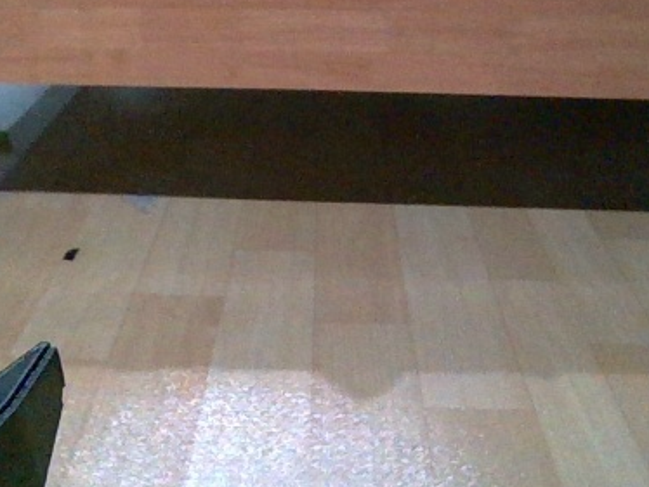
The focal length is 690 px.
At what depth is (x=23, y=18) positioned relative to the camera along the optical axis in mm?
920

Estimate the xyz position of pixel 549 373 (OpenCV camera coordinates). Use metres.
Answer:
(0.279, 0.162, 0.878)

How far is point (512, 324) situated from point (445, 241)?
20.2 centimetres

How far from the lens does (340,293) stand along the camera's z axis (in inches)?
39.21

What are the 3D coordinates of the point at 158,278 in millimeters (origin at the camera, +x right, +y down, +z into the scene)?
(-245, 51, 1014)

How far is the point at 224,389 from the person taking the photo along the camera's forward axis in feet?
2.773

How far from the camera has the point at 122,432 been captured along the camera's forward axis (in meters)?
0.782

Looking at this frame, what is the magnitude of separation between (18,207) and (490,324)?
31.57 inches

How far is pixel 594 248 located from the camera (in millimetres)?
1101

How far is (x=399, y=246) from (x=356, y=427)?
14.56 inches

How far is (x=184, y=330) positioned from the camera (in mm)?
925

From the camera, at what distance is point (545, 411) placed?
0.825 metres

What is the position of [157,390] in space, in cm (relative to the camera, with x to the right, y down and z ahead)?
(-20.4, 17.9, 83.8)

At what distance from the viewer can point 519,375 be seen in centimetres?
87.4

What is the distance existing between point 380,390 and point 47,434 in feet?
2.551

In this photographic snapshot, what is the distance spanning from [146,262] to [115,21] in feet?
1.167

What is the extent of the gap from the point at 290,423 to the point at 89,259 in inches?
17.61

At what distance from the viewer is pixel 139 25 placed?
926 millimetres
